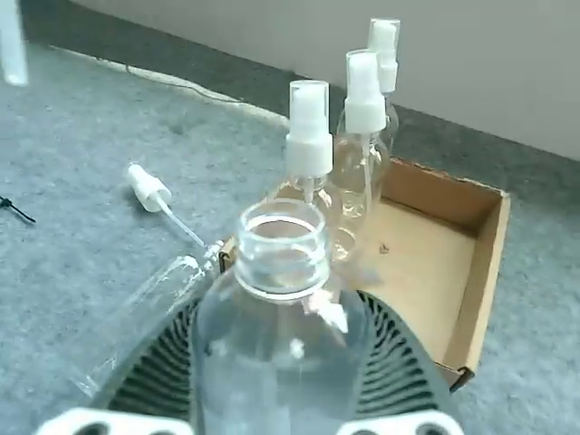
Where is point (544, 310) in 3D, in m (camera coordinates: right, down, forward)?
(0.168, 0.063, 0.282)

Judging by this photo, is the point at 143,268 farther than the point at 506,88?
No

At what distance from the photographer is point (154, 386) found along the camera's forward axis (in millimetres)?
84

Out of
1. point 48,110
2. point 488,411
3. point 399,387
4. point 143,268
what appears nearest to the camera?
point 399,387

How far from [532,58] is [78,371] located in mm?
440

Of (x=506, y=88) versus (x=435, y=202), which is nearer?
(x=435, y=202)

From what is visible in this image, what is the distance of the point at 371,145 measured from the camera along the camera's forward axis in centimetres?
23.6

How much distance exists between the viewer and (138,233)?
30.2 cm

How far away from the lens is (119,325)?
249mm

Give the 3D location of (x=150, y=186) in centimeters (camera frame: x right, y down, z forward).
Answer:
(-11.2, -2.4, 30.8)

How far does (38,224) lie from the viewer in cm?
30.1

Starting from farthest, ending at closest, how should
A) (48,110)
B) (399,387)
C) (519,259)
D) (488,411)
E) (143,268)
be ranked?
(48,110)
(519,259)
(143,268)
(488,411)
(399,387)

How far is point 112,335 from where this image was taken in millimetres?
244

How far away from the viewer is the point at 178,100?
440 millimetres

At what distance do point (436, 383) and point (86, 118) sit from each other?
0.419 meters

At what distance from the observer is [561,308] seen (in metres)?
0.284

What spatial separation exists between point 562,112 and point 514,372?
0.276 meters

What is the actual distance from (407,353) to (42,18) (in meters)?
0.676

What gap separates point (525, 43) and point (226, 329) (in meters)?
0.404

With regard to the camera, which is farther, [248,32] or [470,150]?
[248,32]

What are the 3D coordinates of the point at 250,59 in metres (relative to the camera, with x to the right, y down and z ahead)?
(-0.063, -0.202, 0.521)

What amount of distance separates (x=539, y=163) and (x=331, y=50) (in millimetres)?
251

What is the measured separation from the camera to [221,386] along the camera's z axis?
0.317 feet
